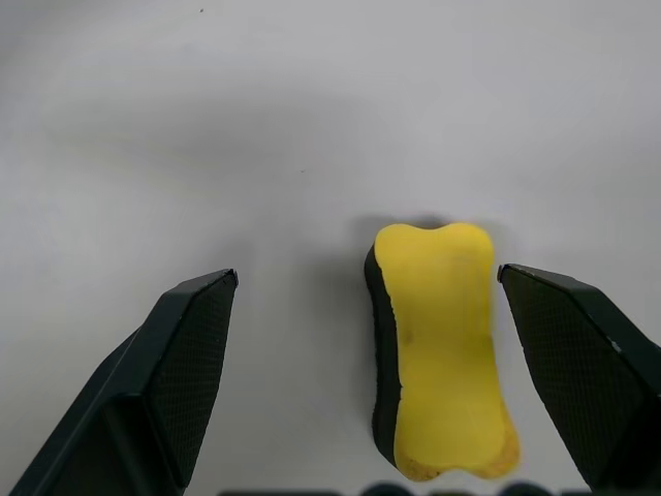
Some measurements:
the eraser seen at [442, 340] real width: 3.5 centimetres
